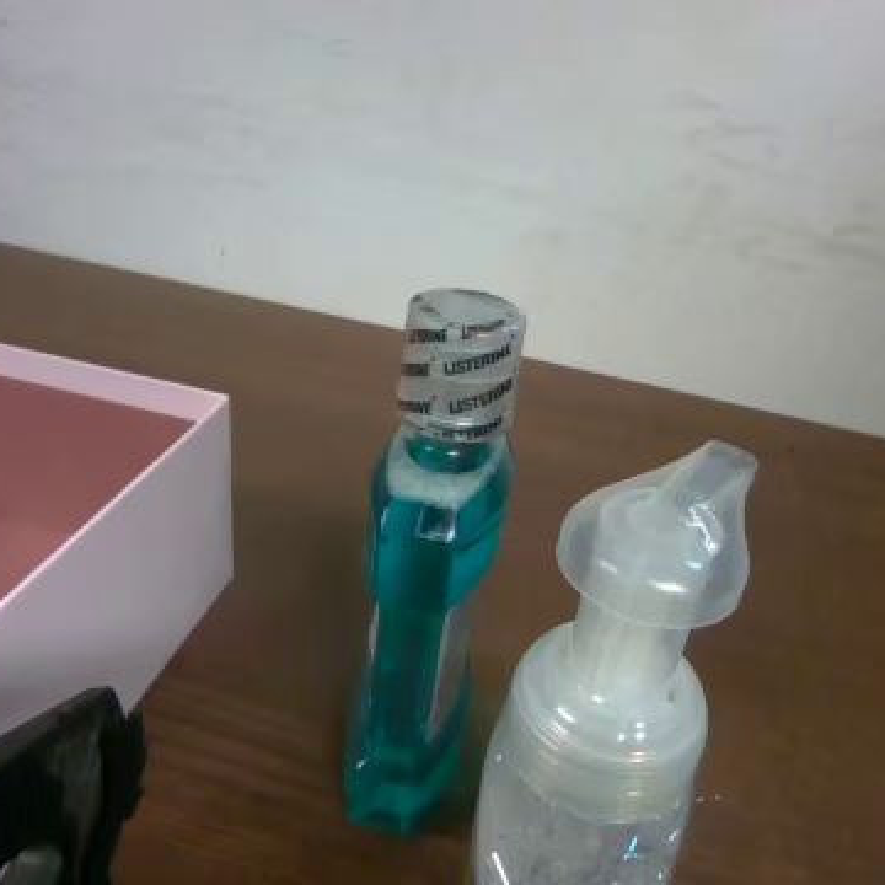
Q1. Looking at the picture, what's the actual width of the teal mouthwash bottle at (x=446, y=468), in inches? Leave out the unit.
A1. 1.3

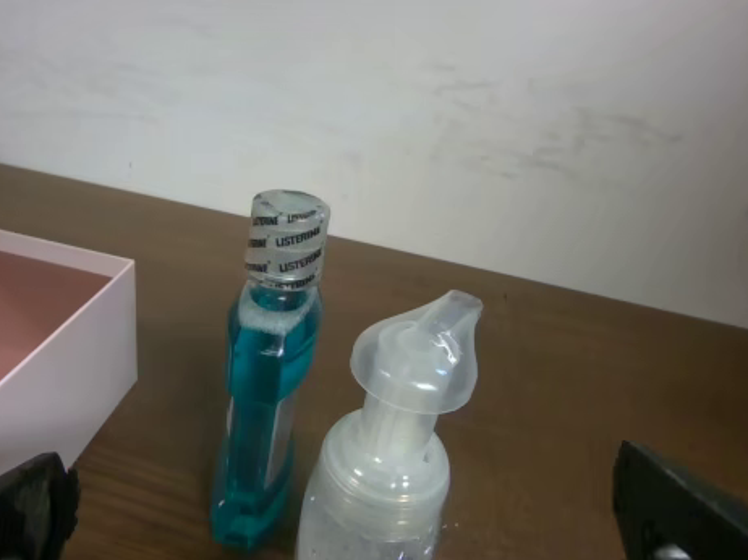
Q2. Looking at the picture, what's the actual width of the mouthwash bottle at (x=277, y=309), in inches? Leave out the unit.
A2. 1.2

